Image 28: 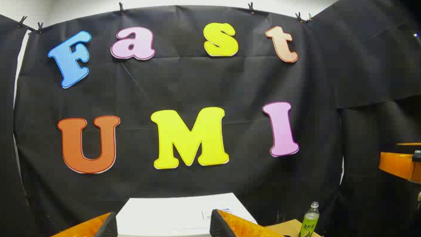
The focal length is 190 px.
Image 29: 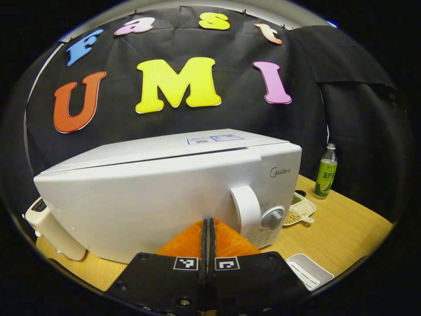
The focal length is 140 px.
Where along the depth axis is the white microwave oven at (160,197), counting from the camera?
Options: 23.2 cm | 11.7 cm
11.7 cm
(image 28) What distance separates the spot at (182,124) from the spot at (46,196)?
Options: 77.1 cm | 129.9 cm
77.1 cm
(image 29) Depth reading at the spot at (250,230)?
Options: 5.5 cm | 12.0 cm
12.0 cm
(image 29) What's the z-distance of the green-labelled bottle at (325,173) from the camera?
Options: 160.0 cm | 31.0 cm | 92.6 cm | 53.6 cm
31.0 cm
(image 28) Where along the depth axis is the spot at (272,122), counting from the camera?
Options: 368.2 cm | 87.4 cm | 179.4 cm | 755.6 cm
87.4 cm
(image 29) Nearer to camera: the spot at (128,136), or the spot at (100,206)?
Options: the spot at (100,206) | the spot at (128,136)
the spot at (100,206)
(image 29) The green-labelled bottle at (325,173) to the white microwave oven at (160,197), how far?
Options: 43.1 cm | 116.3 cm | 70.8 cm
43.1 cm
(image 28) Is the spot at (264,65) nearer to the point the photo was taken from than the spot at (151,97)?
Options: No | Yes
No
